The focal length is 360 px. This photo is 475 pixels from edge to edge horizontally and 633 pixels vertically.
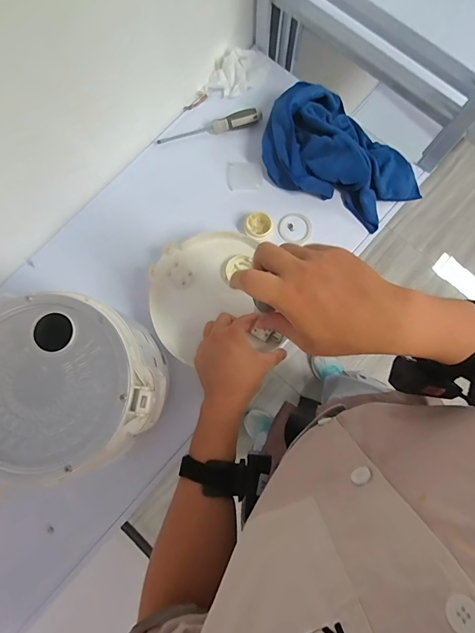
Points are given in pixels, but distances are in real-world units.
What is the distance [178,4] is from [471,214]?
67.08 inches

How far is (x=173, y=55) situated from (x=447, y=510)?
28.20 inches

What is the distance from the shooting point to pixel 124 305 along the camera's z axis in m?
0.572

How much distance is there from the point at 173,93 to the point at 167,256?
313 millimetres

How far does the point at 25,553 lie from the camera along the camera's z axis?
681mm

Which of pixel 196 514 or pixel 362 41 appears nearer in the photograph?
pixel 196 514

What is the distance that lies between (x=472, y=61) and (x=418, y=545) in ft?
2.519

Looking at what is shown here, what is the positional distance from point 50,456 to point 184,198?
436mm

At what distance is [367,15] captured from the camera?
586 millimetres

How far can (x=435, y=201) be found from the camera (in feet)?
5.529

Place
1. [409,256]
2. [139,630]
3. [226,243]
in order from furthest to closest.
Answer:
[409,256]
[226,243]
[139,630]

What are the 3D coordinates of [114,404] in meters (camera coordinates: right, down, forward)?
(-0.127, 0.090, 0.372)

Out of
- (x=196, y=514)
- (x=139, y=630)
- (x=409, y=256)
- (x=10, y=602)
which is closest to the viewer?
(x=139, y=630)

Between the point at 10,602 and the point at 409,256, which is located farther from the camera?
the point at 409,256

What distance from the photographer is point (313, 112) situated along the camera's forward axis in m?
0.565

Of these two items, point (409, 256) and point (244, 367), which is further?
point (409, 256)

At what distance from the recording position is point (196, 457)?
413 millimetres

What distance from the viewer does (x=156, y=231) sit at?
1.999 feet

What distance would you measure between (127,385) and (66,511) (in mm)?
530

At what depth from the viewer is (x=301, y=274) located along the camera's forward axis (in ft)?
0.997

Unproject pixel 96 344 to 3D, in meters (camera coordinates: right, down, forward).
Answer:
(-0.152, 0.029, 0.388)

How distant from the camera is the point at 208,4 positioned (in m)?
0.567

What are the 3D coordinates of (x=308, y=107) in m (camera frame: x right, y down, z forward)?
(0.112, -0.333, 0.568)
